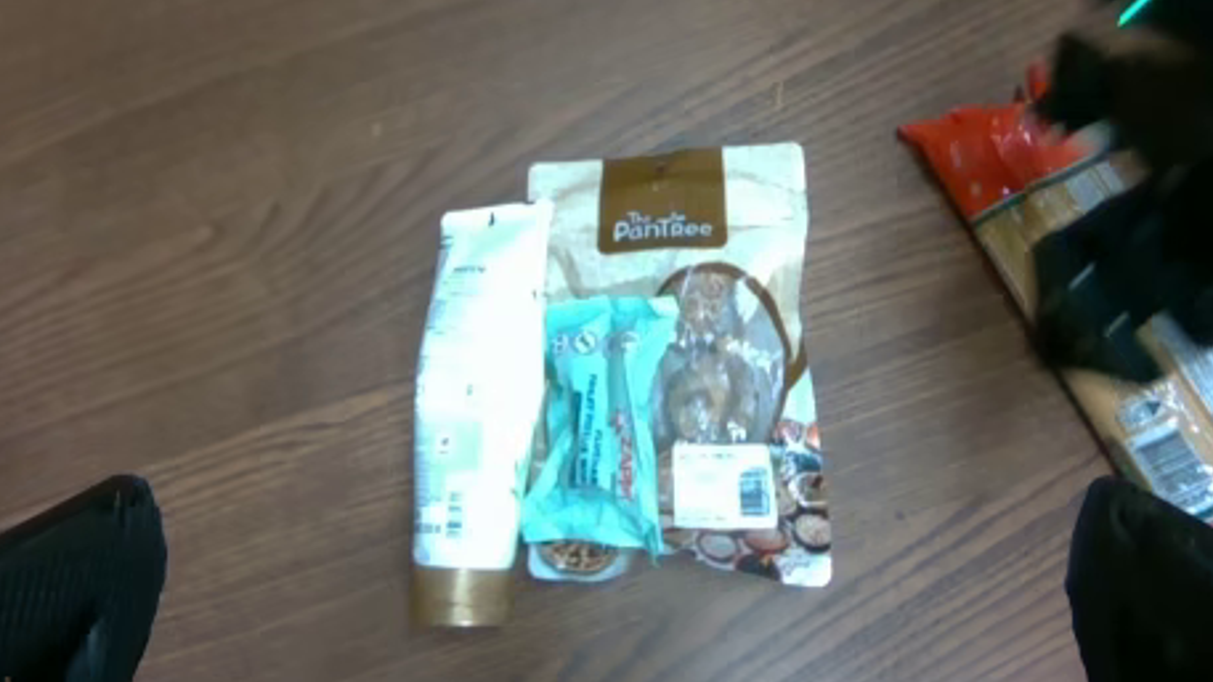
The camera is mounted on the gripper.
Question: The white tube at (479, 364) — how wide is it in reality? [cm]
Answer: 6.3

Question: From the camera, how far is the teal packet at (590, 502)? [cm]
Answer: 42.1

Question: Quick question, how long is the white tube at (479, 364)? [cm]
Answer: 21.4

